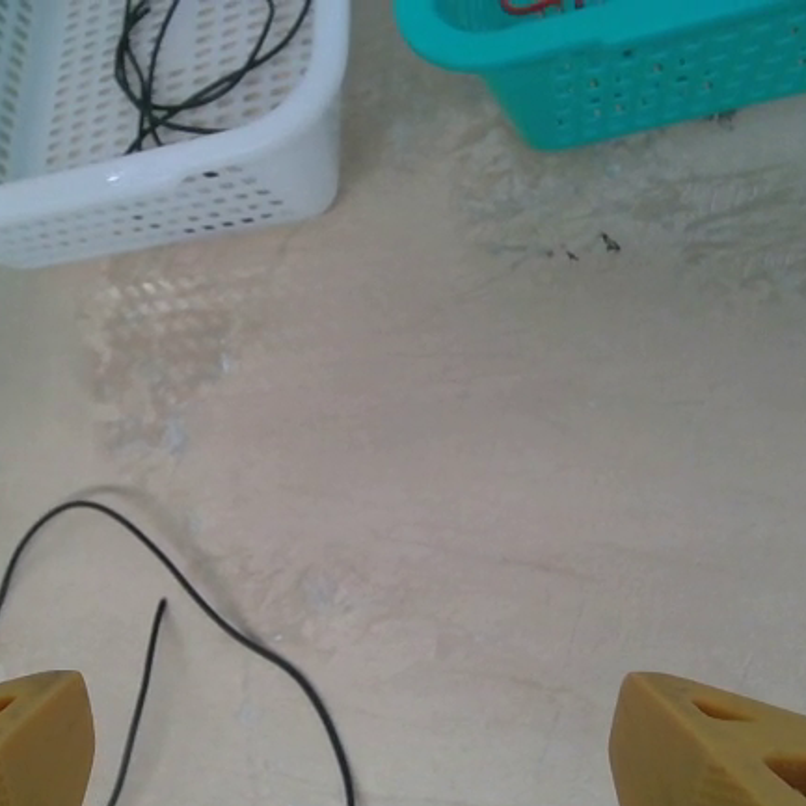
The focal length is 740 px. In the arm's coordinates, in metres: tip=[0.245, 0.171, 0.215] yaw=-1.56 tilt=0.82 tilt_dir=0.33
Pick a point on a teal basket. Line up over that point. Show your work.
Teal basket: pixel (581, 73)
Spot straight below the gripper: (524, 684)
Error right in the picture ~ 0.041 m
Error up in the picture ~ 0.207 m
Picture right, in the arm's axes = (cos(yaw), sin(yaw)) = (cos(-1.56), sin(-1.56)) = (0.011, -1.000)
Picture up, in the arm's axes = (-sin(yaw), cos(yaw)) = (1.000, 0.011)
Move = error right * picture right + error up * picture up = 0.041 * (0.011, -1.000) + 0.207 * (1.000, 0.011) = (0.207, -0.039) m
Target = tip + move = (0.245, 0.171) + (0.207, -0.039) = (0.452, 0.132) m
Length of the move = sqrt(0.207**2 + (-0.039)**2) = 0.211 m
Lined up to begin with (within 0.02 m)? 0.211 >= 0.02, so no
